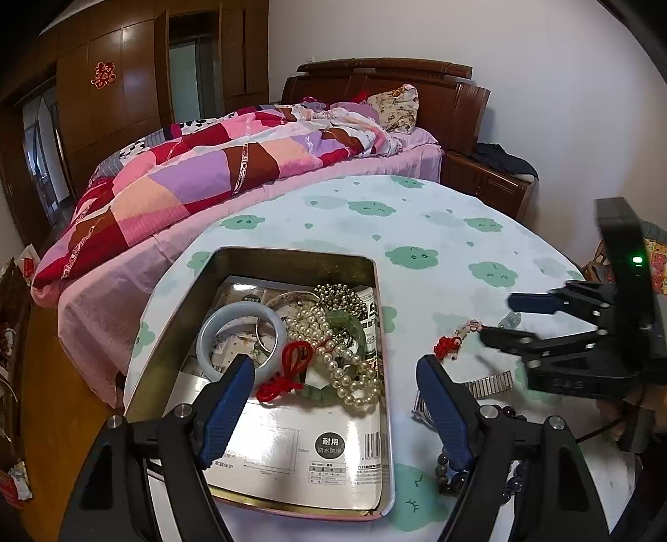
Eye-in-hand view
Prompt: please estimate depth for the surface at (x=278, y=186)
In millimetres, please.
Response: Depth: 855 mm.

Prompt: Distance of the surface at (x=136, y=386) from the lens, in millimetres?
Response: It's roughly 113 mm from the lens.

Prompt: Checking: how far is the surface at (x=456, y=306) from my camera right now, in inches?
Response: It's about 9.6 in away.

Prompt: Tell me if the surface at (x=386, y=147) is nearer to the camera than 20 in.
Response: no

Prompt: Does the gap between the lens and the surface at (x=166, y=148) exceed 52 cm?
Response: yes

